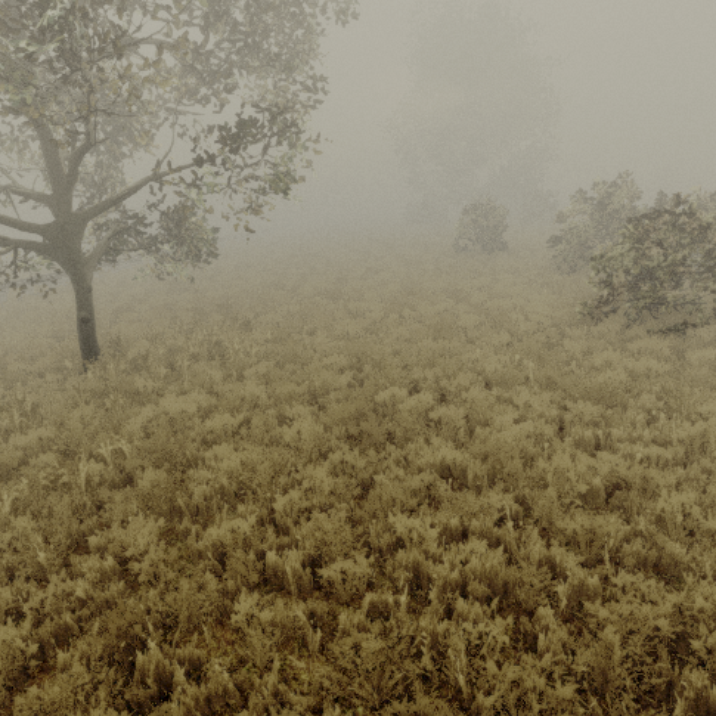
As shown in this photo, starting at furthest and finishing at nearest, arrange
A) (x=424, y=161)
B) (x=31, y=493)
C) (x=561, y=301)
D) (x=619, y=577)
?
1. (x=424, y=161)
2. (x=561, y=301)
3. (x=31, y=493)
4. (x=619, y=577)

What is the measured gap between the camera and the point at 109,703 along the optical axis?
11.9 feet

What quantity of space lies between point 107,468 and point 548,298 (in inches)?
490

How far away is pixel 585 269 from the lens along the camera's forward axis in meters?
17.6

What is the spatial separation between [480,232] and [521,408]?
18099 millimetres

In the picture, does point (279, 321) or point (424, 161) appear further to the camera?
point (424, 161)

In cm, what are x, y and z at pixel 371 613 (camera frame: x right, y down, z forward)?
(11, 242, 464)

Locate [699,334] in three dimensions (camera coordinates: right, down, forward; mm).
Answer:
(7092, -530, 10517)

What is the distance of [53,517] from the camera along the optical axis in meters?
5.45

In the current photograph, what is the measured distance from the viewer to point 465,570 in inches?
187

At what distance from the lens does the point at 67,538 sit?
5482 millimetres

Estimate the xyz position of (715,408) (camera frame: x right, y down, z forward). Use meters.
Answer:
(5.11, 0.70, 7.31)

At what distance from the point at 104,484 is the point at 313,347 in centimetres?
592

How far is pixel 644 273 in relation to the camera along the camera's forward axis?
1117 cm

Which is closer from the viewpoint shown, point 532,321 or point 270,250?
point 532,321

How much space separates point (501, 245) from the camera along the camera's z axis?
79.0ft

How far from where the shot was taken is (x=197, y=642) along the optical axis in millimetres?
4383

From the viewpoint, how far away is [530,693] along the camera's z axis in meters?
3.47

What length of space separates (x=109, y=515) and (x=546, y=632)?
16.4 feet

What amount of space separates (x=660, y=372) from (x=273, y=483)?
267 inches

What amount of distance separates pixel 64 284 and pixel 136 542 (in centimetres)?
2633

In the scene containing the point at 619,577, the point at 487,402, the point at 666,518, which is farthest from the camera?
the point at 487,402

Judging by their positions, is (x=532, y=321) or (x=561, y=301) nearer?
(x=532, y=321)
